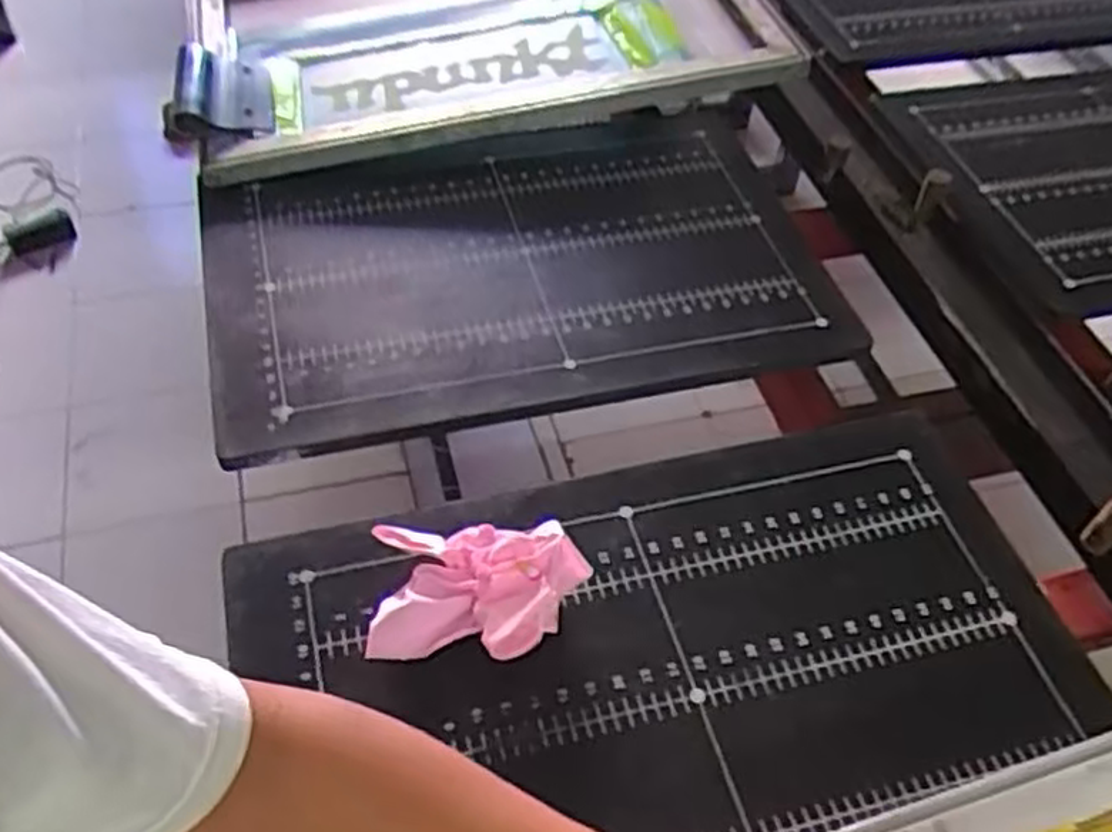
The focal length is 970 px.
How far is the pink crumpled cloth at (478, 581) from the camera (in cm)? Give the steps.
Edge pixels: (366, 658), (591, 567)
Real size: about 17.6 cm
Size in pixels = sqrt((591 - 366)^2 + (658 - 567)^2) = 243 px
Distance = focal length * real size / size in pixels = 970 * 17.6 / 243 = 70.3 cm
